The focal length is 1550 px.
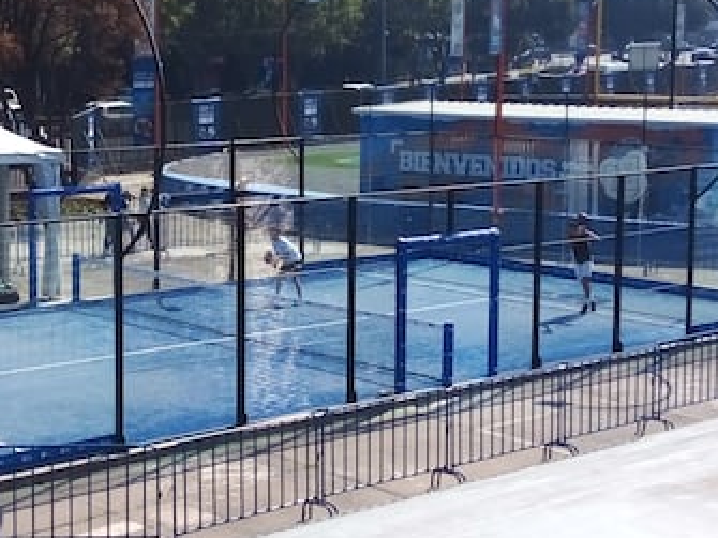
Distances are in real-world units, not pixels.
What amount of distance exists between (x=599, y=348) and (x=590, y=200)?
962 centimetres

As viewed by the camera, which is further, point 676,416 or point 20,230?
point 20,230

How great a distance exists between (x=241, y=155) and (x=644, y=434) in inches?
1268

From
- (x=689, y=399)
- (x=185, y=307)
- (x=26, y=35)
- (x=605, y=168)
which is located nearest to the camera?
(x=689, y=399)

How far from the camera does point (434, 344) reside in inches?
862

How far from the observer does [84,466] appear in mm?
15784

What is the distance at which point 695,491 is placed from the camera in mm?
12524

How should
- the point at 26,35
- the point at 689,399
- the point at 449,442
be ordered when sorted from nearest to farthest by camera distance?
the point at 449,442 < the point at 689,399 < the point at 26,35

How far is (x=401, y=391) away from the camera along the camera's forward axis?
19.1m

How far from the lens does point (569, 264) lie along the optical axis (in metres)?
27.7

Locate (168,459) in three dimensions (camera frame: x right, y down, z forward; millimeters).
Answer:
(-2033, 2032, 16454)

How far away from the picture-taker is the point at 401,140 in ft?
121

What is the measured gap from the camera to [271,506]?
1477cm

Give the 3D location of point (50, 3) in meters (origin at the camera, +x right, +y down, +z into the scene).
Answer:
(-9.16, -7.89, 45.24)

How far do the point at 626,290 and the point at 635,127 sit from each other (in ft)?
26.0

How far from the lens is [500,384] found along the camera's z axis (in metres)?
19.8

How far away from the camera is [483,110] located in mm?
37917

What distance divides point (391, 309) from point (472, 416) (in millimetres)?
6187

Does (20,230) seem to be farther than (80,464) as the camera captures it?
Yes

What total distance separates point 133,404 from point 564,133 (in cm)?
1907

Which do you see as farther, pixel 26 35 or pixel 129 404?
pixel 26 35

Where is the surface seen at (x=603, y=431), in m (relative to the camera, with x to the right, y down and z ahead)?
(2.77, 1.85, 17.88)

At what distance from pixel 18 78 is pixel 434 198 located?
919 inches
